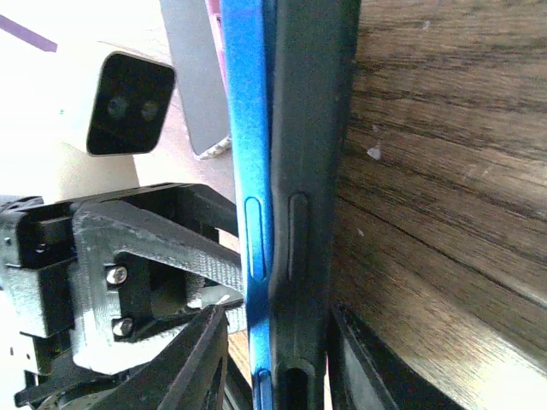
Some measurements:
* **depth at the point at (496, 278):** 8.6 centimeters.
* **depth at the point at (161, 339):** 12.5 centimeters.
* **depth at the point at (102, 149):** 13.2 centimeters.
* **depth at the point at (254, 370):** 8.4 centimeters.
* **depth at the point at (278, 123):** 6.0 centimeters.
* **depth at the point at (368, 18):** 10.4 centimeters.
